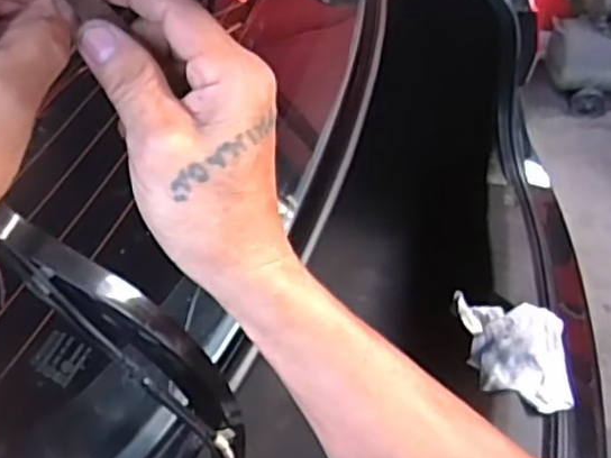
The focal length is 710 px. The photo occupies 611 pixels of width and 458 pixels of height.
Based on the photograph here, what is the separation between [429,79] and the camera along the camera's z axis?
1.432 meters

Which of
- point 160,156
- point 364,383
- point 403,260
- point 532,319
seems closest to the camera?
point 160,156

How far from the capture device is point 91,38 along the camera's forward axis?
0.297 metres

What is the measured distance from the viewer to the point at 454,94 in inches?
55.22

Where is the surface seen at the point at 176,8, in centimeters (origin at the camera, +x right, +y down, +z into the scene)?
(-5.4, -9.3, 29.7)

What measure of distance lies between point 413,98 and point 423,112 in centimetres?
3.8

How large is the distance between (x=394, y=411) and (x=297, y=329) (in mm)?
59

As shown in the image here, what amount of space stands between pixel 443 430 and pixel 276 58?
148.3 centimetres

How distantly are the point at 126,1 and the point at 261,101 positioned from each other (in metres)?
0.075

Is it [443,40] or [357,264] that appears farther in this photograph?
[357,264]

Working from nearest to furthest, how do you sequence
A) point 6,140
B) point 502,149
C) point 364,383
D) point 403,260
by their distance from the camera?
point 6,140 < point 364,383 < point 502,149 < point 403,260

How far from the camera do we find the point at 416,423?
324mm

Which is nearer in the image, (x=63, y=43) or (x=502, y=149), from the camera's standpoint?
(x=63, y=43)

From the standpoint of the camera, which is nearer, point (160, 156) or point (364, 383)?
point (160, 156)

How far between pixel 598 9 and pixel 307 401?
8.205 ft

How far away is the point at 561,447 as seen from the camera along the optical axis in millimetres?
973

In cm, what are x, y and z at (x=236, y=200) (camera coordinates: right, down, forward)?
(-2.9, -1.2, 30.1)

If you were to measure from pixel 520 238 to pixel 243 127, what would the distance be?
1015 millimetres

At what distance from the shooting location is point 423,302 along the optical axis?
1461 mm

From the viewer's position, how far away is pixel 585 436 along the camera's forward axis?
1.054 metres

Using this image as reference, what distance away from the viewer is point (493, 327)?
1.100 meters

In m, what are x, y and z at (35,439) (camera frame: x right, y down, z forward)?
(-0.256, 0.200, 0.670)

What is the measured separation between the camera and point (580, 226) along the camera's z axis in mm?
2348
